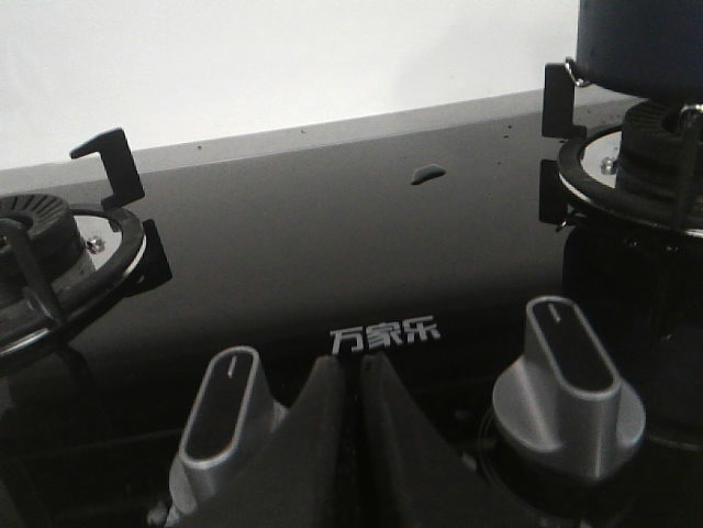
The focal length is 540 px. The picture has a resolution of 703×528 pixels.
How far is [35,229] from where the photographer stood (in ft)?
1.014

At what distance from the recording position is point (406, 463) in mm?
74

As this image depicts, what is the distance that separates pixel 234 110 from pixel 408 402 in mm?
491

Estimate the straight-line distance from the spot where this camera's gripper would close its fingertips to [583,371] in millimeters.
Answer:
64

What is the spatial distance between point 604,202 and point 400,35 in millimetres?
300

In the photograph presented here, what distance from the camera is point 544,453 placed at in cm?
14.4

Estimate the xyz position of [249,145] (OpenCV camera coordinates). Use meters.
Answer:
(-0.098, -0.092, 0.517)

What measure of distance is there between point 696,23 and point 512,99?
1.004 feet

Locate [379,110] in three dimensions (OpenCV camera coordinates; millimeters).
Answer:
(28, -134, 554)

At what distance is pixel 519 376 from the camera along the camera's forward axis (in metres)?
0.164

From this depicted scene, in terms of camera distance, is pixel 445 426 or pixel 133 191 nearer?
pixel 445 426

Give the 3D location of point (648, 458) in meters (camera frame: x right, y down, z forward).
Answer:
(0.088, 0.064, 0.162)

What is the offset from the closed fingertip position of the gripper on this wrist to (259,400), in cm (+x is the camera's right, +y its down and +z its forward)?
(-2.6, 1.3, 4.1)

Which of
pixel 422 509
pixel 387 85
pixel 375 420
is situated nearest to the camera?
pixel 422 509

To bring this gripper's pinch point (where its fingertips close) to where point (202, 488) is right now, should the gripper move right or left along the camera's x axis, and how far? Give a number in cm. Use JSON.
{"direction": "left", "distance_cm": 3.6}

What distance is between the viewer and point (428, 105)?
554 millimetres

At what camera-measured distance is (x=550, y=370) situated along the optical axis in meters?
0.143

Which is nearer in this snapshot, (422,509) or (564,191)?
(422,509)

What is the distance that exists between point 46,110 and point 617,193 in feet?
1.645

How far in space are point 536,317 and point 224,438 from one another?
0.094 metres

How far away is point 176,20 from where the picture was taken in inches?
19.49

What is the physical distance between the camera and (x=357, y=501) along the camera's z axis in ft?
0.345

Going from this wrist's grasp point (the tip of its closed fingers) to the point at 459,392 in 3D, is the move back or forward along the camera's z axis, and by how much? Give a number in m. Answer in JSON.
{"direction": "forward", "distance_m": 0.079}

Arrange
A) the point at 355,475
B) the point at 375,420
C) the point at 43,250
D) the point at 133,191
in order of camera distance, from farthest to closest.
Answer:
the point at 133,191 > the point at 43,250 > the point at 355,475 > the point at 375,420

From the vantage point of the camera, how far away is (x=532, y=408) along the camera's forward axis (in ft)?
0.501

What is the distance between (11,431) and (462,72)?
477mm

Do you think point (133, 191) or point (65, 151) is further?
point (65, 151)
